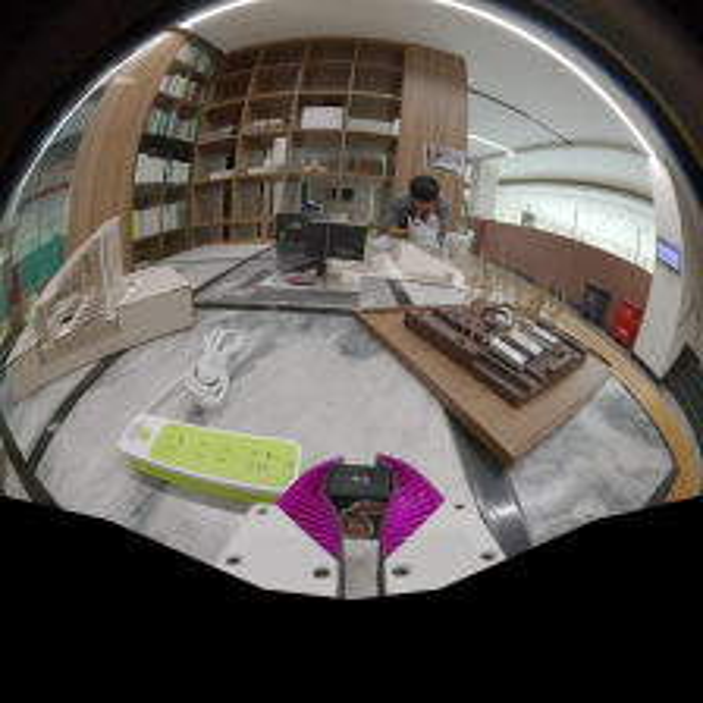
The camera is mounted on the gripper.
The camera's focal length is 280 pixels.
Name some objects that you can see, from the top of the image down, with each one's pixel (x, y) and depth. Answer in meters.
1. black box: [318, 233], 0.658 m
2. black box: [343, 240], 0.667 m
3. white architectural model: [415, 262], 1.093 m
4. brown wooden tray: [506, 431], 0.300 m
5. green white power strip: [236, 466], 0.205 m

